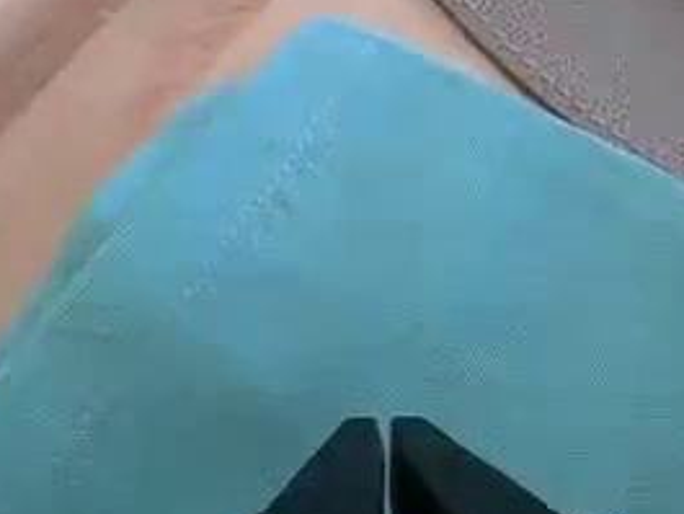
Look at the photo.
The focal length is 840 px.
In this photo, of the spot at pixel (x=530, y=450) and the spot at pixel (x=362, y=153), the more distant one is the spot at pixel (x=362, y=153).
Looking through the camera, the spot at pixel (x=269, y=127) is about 14.5 cm away.
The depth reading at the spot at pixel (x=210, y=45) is 16.3 cm.
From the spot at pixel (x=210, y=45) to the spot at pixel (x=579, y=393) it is 9.4 cm.
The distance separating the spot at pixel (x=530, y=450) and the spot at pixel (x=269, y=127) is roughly 6.8 cm.
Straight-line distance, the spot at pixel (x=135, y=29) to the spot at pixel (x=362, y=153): 5.6 cm.
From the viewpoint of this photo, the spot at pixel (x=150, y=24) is 16.5 cm away.
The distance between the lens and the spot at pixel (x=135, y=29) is 16.4 cm.
